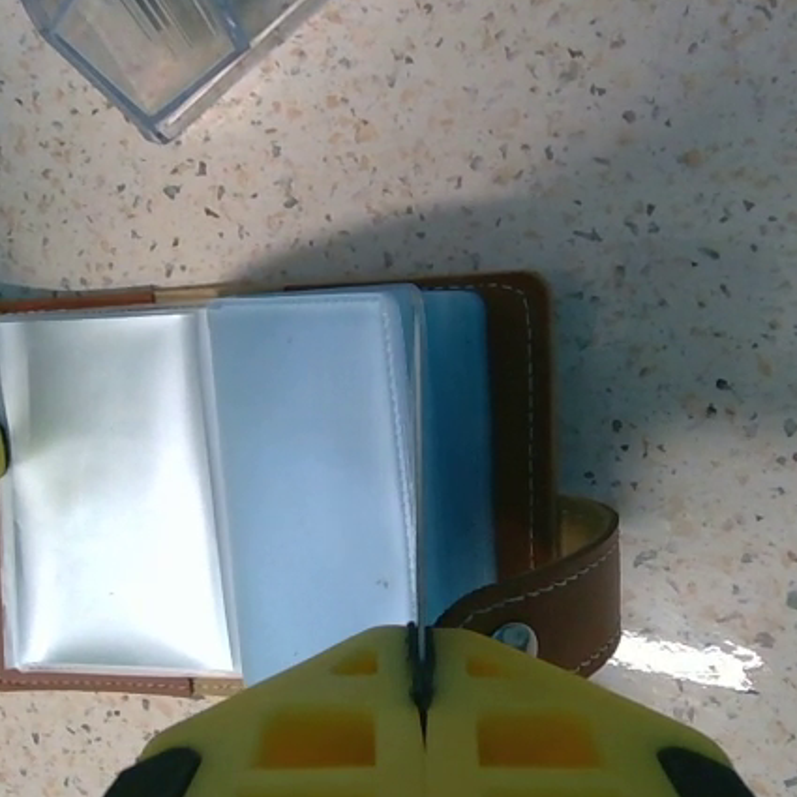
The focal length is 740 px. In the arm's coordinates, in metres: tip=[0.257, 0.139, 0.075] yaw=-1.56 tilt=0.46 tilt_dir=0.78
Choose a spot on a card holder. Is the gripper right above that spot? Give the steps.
Card holder: at (556, 586)
Going straight down, the gripper lands at: (522, 527)
Offset right in the picture ≈ 0.013 m
Offset up in the picture ≈ 0.003 m
Picture right, in the arm's axes = (cos(yaw), sin(yaw)) = (cos(-1.56), sin(-1.56)) = (0.011, -1.000)
Picture up, in the arm's axes = (-sin(yaw), cos(yaw)) = (1.000, 0.011)
Move = offset right × picture right + offset up × picture up = 0.013 × (0.011, -1.000) + 0.003 × (1.000, 0.011) = (0.003, -0.013) m
Target = tip + move = (0.257, 0.139) + (0.003, -0.013) = (0.260, 0.126) m
Length of the move = √(0.003² + (-0.013)²) = 0.013 m
Lined up (within 0.02 m)? 0.013 < 0.02, so yes
